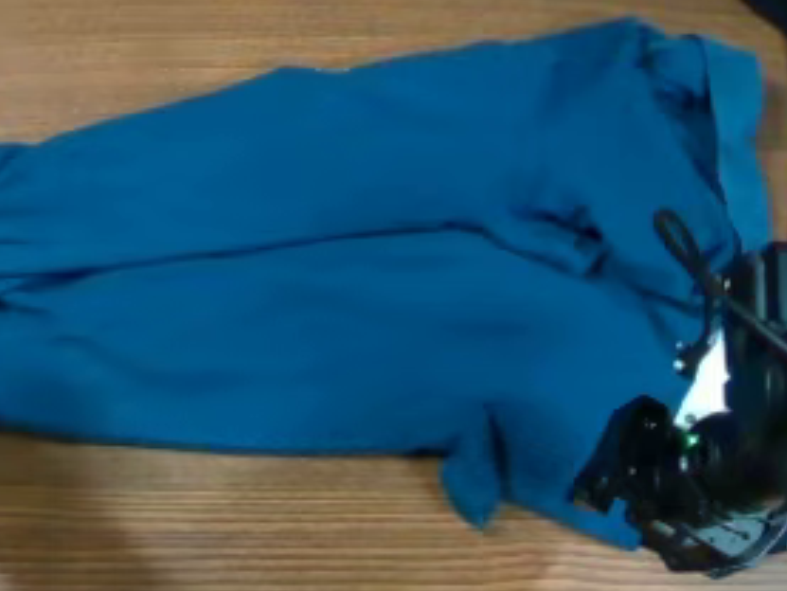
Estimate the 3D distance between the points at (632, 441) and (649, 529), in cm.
5.4
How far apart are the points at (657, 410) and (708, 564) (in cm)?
9.5
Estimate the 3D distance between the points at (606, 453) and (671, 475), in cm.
4.8
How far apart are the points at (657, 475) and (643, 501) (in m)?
0.017
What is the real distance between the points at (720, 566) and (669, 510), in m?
0.056
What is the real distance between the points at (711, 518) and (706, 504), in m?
0.016
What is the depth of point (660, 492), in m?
0.740
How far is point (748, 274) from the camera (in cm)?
69.0
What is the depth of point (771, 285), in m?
0.673
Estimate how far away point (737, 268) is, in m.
0.698
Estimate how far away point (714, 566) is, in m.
0.761
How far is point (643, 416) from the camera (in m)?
0.756
